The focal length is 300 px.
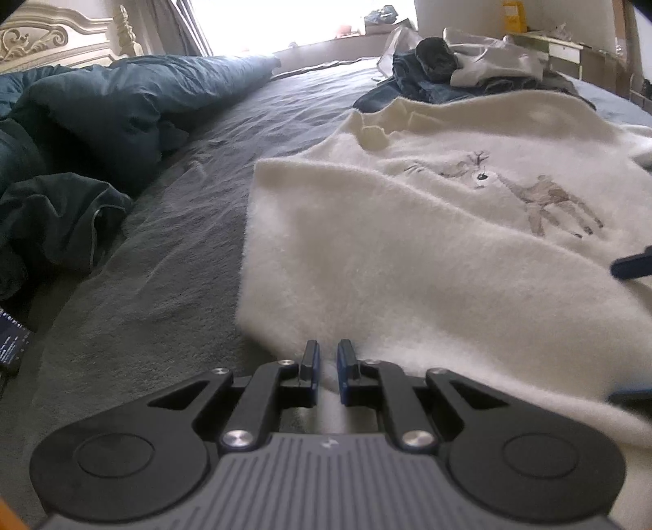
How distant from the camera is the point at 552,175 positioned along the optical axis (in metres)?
0.227

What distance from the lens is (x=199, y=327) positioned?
0.677 ft

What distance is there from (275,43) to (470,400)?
8.514ft

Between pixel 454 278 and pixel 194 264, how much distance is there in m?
0.221

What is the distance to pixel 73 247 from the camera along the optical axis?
30.6 cm

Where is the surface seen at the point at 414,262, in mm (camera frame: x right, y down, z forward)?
(54, -11, 190)

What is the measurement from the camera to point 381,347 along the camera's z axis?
15.7cm

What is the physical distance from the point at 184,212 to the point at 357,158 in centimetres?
22.5

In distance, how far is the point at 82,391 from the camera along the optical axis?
17.9 cm

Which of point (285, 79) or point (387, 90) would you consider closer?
point (387, 90)

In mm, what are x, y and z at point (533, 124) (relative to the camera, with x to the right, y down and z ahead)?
(270, -206, 295)

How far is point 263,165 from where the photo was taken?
0.323 metres

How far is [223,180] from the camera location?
0.395 meters

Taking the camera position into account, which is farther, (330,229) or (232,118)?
(232,118)

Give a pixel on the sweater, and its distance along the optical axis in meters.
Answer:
[428,253], 0.191 meters

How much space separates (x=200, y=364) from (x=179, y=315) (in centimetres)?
5.8

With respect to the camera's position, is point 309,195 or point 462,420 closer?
point 462,420

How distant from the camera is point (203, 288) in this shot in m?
0.237
